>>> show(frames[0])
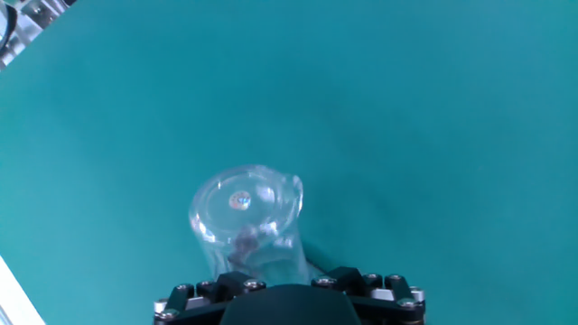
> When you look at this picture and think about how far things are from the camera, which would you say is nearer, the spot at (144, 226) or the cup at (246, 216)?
the cup at (246, 216)
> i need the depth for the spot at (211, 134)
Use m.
0.434m
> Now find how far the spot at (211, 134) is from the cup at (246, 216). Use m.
0.175m
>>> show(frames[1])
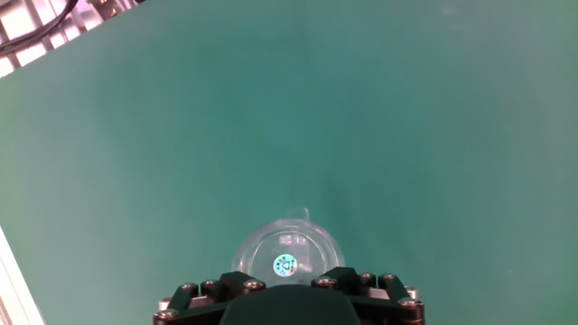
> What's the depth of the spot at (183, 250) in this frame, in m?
0.418m
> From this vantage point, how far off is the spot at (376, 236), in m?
0.413m
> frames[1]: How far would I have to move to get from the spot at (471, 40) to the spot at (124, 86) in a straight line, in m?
0.361m
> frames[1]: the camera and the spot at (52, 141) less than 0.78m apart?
yes
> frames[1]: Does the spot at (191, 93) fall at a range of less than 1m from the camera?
yes
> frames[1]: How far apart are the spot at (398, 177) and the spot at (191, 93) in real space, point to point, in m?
0.230m
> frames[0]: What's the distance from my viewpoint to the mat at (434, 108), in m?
0.409m
